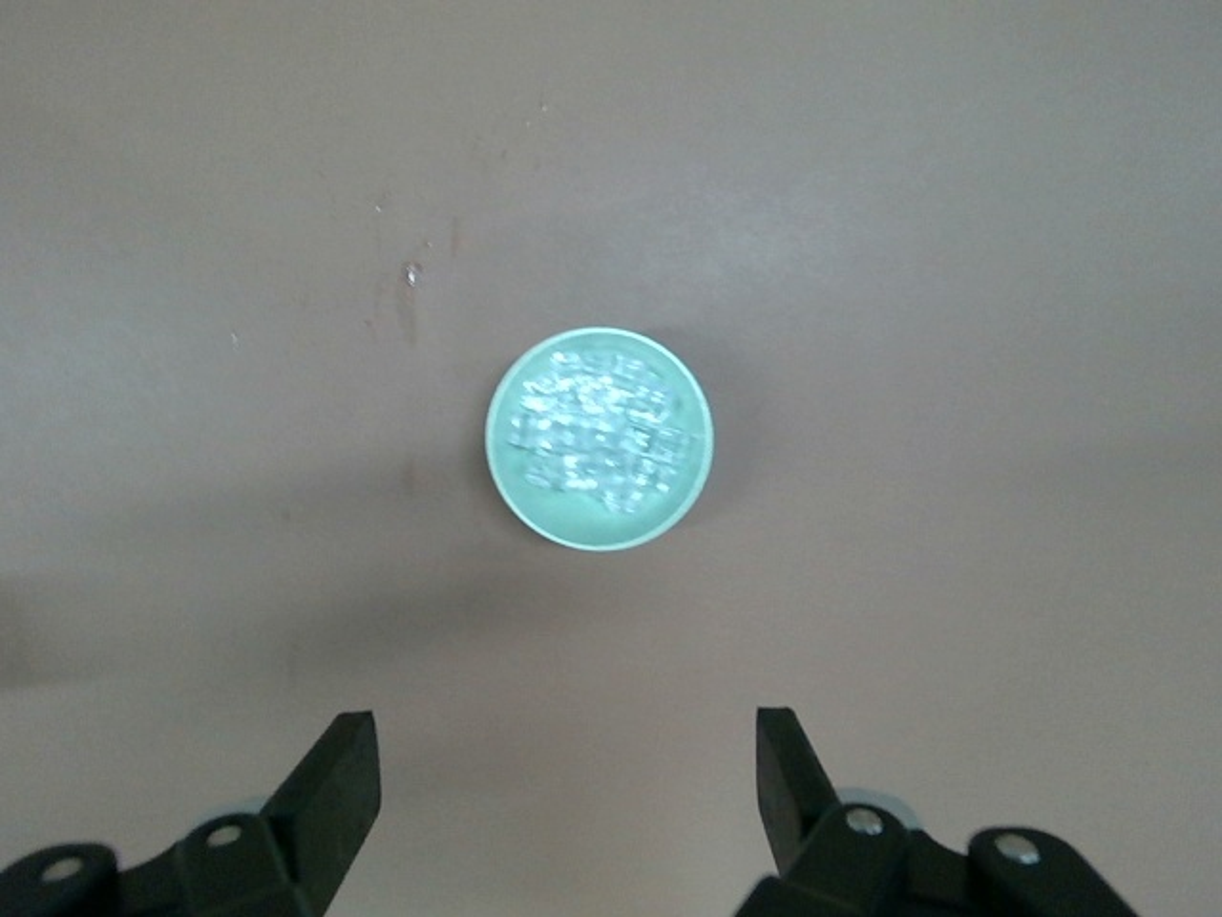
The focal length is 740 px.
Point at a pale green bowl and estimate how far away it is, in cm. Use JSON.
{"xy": [575, 520], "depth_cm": 47.8}
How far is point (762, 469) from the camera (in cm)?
50.1
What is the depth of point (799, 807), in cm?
11.5
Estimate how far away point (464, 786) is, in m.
0.53
